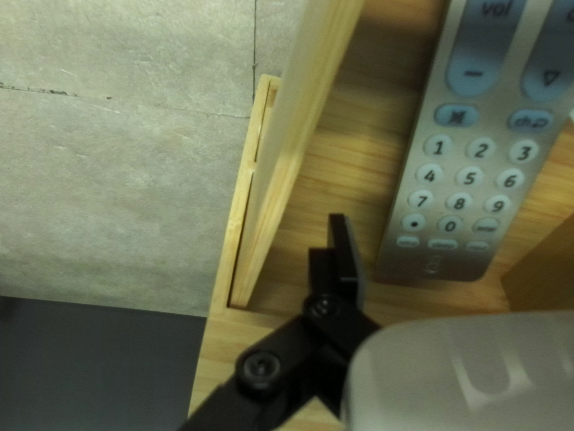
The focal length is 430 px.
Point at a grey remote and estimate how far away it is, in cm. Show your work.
Pixel: (454, 183)
Endpoints: (416, 116), (549, 153)
Apparent size = √((549 - 416)² + (153 - 116)²) = 138 px
True size ≈ 4.8 cm
Distance from the camera = focal length · true size / apparent size = 430 · 4.8 / 138 = 15.0 cm
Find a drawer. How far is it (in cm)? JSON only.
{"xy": [299, 152], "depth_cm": 10.7}
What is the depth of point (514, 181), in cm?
15.4
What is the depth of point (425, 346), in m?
0.076
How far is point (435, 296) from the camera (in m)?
0.212
